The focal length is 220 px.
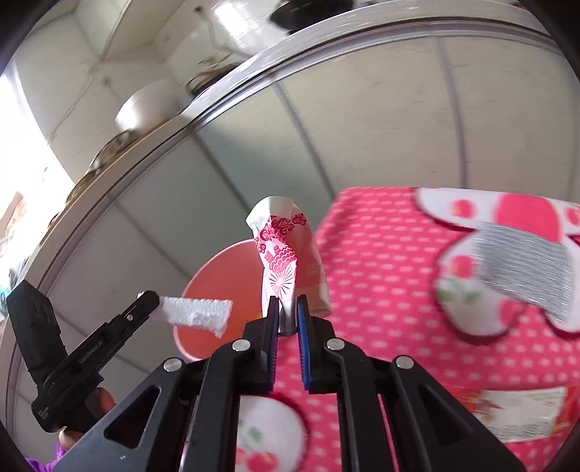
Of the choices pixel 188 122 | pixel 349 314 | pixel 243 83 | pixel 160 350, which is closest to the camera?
pixel 349 314

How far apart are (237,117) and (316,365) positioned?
2.162 feet

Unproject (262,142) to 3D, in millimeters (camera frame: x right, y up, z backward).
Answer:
(-75, 306, -599)

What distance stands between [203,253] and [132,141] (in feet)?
1.844

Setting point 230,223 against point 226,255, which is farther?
point 230,223

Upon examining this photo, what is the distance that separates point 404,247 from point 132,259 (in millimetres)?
645

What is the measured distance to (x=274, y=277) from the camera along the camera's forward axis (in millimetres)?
128

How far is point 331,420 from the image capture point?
0.462 feet

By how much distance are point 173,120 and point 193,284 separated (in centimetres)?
55.9

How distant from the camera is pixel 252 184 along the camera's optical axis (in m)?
0.757

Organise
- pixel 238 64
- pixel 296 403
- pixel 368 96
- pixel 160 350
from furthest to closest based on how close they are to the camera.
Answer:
pixel 238 64 > pixel 160 350 > pixel 368 96 > pixel 296 403

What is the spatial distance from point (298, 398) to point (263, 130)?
0.615 meters

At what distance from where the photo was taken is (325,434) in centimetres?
13.4

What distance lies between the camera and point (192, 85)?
2.231 ft

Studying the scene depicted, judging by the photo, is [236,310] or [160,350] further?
[160,350]

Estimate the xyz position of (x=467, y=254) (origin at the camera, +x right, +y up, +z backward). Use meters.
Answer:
(0.182, -0.008, -0.173)

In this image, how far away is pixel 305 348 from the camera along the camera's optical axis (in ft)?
0.260

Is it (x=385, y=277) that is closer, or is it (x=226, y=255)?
(x=385, y=277)

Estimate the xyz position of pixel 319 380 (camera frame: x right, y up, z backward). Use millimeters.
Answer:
(10, -44, -65)

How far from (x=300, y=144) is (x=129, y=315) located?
55.5cm

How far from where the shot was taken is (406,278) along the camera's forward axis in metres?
0.198

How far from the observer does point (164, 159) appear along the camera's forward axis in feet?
1.919

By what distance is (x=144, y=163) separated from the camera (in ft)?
1.747
